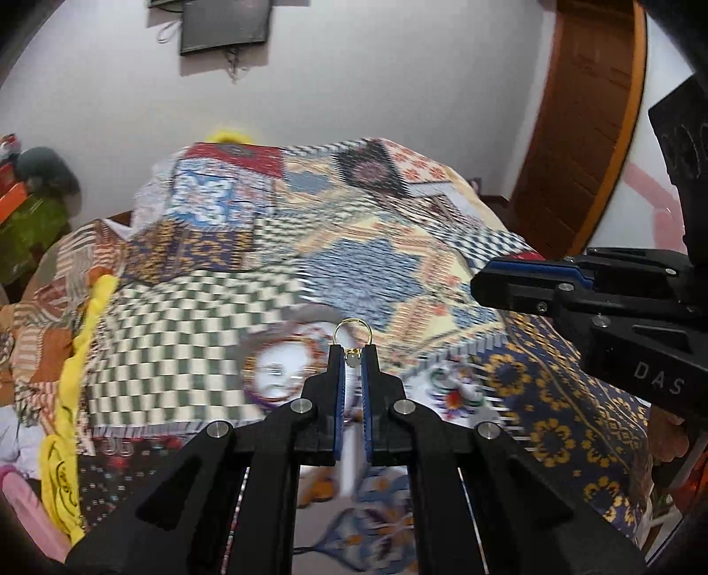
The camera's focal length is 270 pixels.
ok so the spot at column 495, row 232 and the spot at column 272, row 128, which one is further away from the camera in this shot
spot at column 272, row 128
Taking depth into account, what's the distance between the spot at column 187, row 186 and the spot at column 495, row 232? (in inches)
21.0
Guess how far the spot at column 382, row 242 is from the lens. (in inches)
13.1
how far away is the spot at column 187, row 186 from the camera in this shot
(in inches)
15.6
